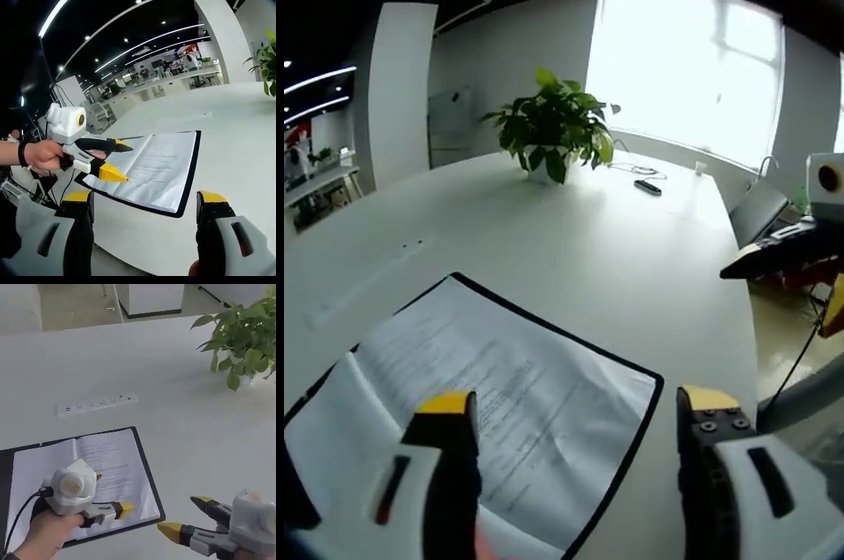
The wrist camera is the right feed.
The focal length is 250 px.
In this image, the depth of the page located at (x=514, y=373) is roughly 22.1 cm.
A straight line from point (x=527, y=253) to the page located at (x=514, y=373) would be 22.7 cm long.
The distance from the camera to point (x=648, y=231) is 51.3 cm.
Point (x=572, y=262) is at a depth of 39.5 cm.
Looking through the camera, point (x=527, y=253) is about 40.4 cm away.
The z-distance from the camera to point (x=609, y=76) is 165.1 cm.
Looking through the camera, point (x=506, y=95) is about 207.8 cm away.
In this image, the depth of point (x=502, y=290) is roughly 33.0 cm.
